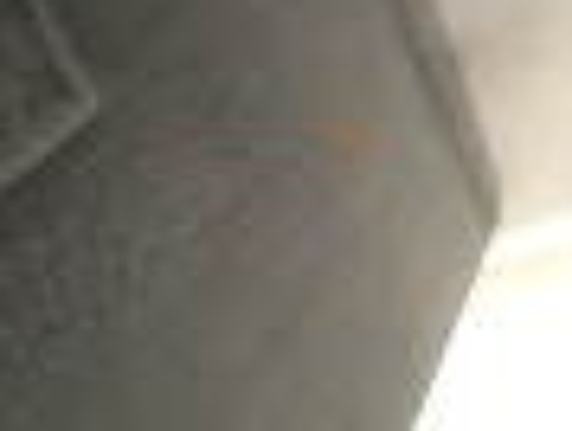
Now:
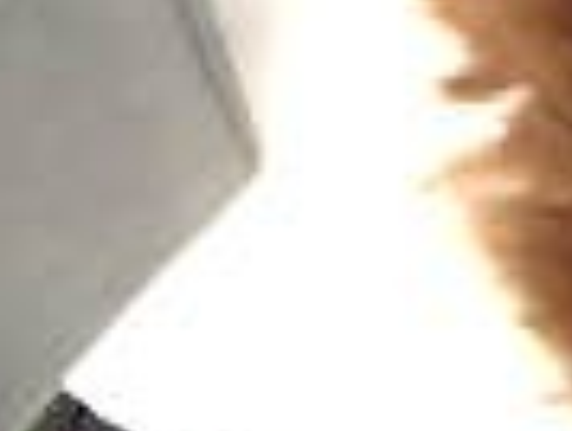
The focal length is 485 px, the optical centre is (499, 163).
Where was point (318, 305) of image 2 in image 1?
[542, 359]
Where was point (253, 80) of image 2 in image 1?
[501, 114]
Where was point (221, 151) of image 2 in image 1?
[462, 221]
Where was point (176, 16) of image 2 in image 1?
[395, 31]
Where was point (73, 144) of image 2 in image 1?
[285, 321]
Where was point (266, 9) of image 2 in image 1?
[532, 19]
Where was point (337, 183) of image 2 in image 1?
out of view
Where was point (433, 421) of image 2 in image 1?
out of view
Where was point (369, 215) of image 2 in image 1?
out of view
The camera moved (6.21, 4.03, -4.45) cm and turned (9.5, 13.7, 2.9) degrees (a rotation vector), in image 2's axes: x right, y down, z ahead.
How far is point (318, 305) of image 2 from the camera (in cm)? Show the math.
Same point in image 1: (542, 359)
Lens distortion: too large to triangulate
Depth: about 21.0 cm
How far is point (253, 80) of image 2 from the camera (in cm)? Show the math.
Same point in image 1: (501, 114)
Lens distortion: too large to triangulate
Depth: about 16.9 cm
